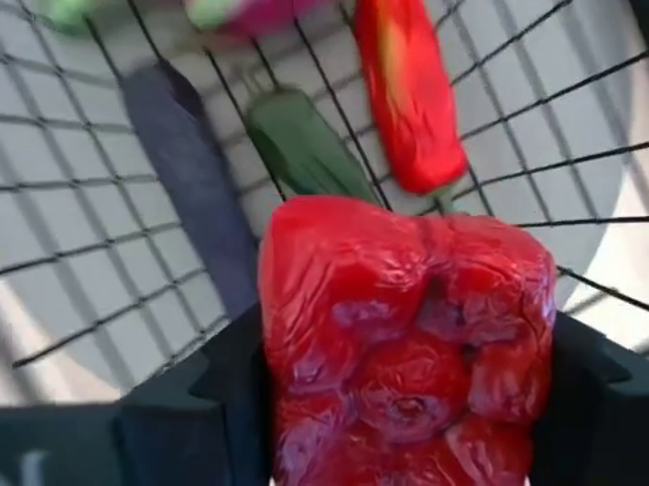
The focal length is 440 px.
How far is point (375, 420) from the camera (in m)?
0.074
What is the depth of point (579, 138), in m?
0.247
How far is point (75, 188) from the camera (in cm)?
24.6
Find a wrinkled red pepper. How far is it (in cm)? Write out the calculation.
Pixel: (406, 343)
Opposite edges: (262, 340), (552, 340)
Size in the image = 552 - 262 = 290 px
Actual size ≈ 4.8 cm
Distance from the camera = focal length × actual size / size in the image = 440 × 4.8 / 290 = 7.3 cm
